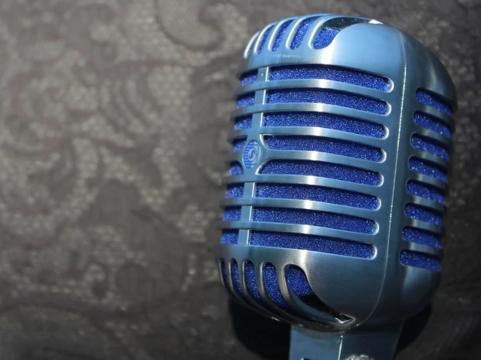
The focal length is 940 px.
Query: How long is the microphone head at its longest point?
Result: 119 millimetres
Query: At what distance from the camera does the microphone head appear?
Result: 351 millimetres
